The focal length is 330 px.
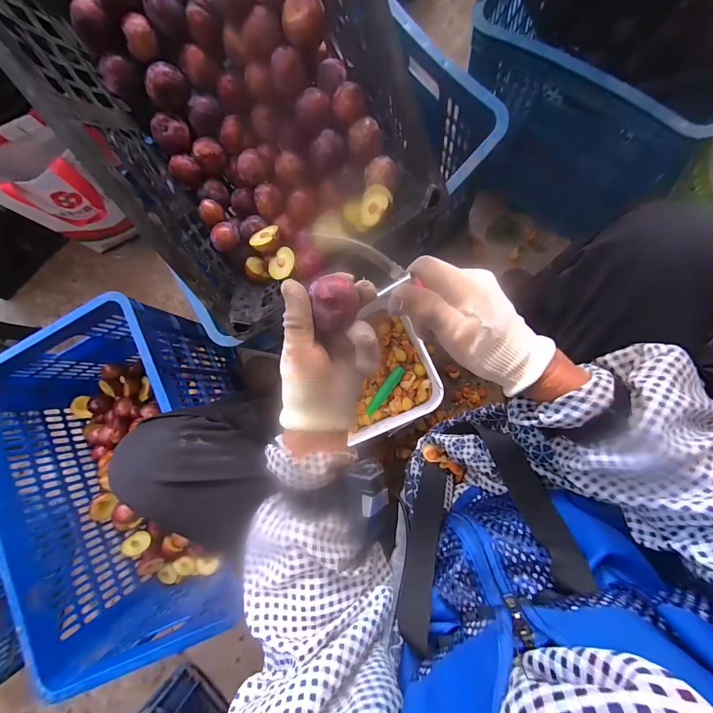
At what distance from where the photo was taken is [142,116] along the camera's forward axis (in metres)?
0.528

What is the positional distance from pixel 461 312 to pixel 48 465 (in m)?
0.832

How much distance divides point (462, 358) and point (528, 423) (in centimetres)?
7.7

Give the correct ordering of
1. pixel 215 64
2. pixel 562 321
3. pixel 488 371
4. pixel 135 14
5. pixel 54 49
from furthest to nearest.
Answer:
pixel 215 64
pixel 135 14
pixel 54 49
pixel 562 321
pixel 488 371

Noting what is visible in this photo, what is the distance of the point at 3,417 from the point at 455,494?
795 millimetres

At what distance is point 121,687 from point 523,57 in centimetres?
151.6

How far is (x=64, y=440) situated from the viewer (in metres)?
0.699

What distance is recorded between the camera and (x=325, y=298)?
28.1cm

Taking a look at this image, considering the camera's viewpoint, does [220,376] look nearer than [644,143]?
No

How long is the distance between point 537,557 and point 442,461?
155mm

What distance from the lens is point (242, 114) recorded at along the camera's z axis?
1.778 feet

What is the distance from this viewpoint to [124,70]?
476 mm

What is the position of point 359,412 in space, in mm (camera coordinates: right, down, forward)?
(6, 110, 653)

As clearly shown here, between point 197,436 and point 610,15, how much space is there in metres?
0.755

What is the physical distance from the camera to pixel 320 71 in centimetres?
48.5

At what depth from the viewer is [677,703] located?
0.358 feet

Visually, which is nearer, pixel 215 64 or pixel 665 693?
pixel 665 693

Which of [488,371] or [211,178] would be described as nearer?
[488,371]

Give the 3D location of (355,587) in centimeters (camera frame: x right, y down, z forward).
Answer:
(-0.1, 20.7, 29.7)

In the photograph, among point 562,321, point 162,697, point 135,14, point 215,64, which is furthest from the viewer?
point 162,697

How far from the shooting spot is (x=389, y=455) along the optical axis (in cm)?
54.6

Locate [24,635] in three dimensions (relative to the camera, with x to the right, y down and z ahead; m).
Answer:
(-0.514, 0.434, 0.513)

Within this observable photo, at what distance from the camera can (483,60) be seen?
0.518 m
